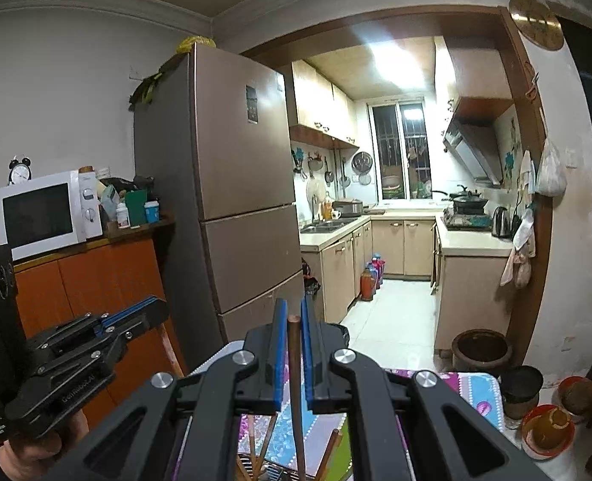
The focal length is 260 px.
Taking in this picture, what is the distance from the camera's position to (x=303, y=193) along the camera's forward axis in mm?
2673

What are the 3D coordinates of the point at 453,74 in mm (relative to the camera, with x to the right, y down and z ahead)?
(926, -976, 1101)

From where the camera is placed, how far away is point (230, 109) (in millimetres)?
904

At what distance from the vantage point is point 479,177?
6.188ft

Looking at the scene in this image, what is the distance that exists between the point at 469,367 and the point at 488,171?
1.413 meters

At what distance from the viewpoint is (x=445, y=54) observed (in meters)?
1.129

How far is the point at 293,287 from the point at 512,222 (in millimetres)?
1465

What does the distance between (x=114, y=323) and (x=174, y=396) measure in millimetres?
116

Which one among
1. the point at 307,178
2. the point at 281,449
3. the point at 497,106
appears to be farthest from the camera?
the point at 307,178

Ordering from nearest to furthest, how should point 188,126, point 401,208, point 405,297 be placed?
point 188,126 < point 405,297 < point 401,208

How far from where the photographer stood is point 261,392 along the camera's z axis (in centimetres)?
6.7

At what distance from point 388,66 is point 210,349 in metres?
2.716

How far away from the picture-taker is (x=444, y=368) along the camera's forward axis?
1.381 metres

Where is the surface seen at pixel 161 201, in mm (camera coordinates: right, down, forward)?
(-578, -169, 1019)

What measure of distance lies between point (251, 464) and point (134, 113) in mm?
1523

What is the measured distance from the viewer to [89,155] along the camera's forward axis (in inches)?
36.15

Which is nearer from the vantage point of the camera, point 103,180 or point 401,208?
point 103,180

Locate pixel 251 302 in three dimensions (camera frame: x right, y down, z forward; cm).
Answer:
(-18.3, 25.4, 104.1)

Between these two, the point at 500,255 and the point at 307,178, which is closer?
the point at 500,255

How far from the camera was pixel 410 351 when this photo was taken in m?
1.649

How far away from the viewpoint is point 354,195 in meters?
3.420

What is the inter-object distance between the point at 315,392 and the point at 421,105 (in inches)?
145.52

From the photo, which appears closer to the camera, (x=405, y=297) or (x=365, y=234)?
(x=405, y=297)
